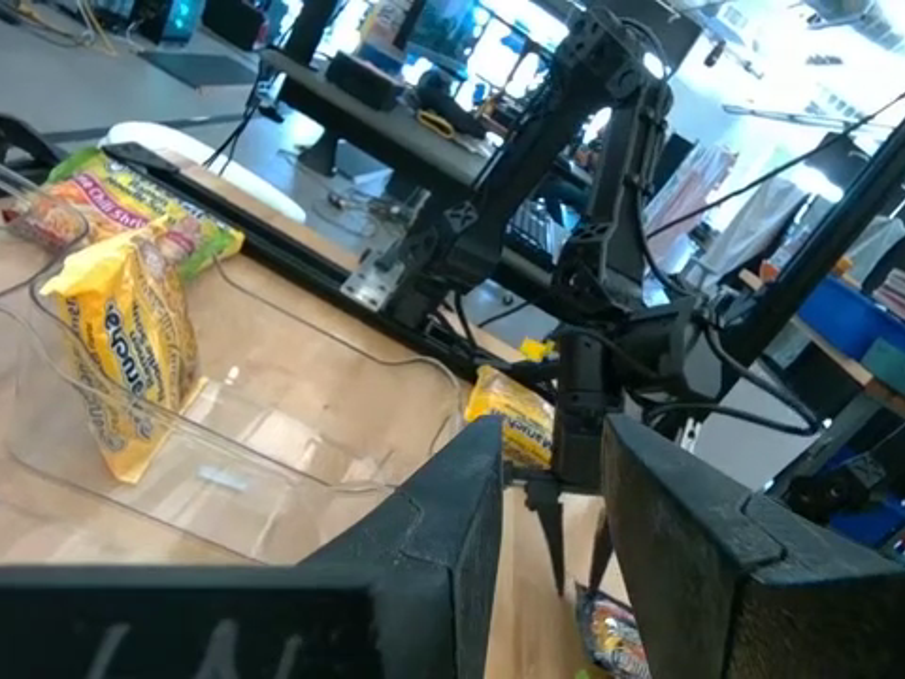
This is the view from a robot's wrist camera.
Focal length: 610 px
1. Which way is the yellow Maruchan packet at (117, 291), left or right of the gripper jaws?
left
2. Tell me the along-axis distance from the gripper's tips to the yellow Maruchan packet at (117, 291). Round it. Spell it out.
twenty-five centimetres
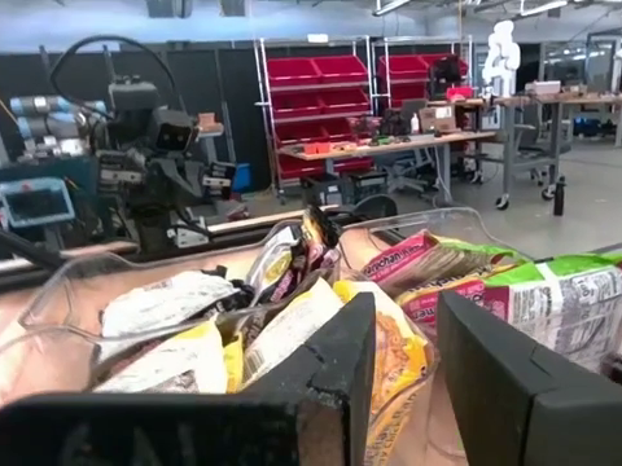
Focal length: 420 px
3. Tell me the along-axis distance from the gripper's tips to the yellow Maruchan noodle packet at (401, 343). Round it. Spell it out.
eleven centimetres
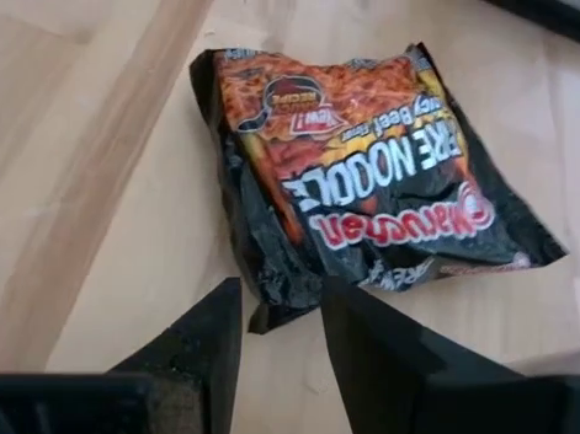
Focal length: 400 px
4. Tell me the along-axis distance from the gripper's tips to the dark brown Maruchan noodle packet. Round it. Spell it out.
five centimetres
